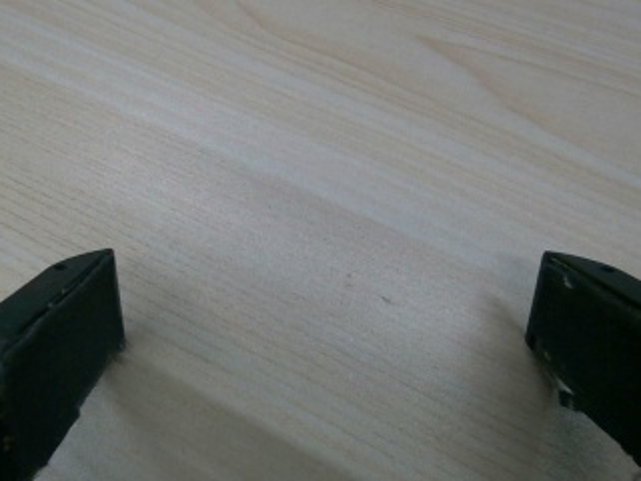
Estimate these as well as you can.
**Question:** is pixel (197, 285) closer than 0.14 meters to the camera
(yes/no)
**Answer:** yes

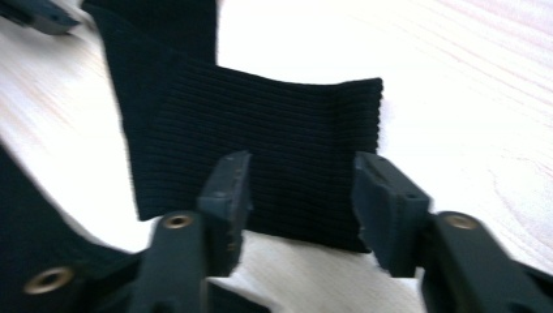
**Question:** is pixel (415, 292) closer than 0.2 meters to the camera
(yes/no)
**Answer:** yes

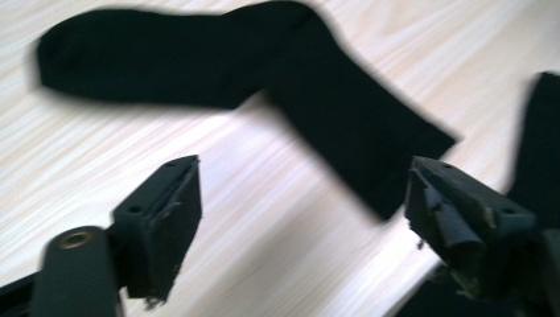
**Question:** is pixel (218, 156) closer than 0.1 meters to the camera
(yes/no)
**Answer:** no

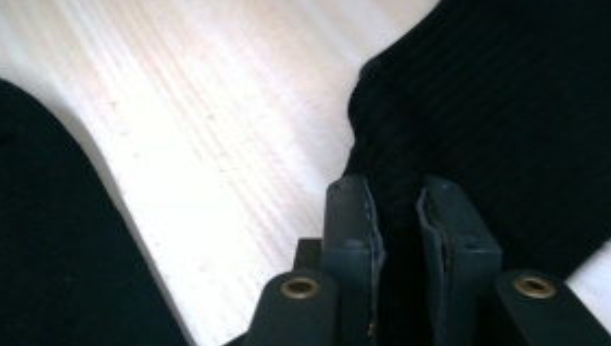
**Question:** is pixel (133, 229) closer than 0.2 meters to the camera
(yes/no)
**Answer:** yes

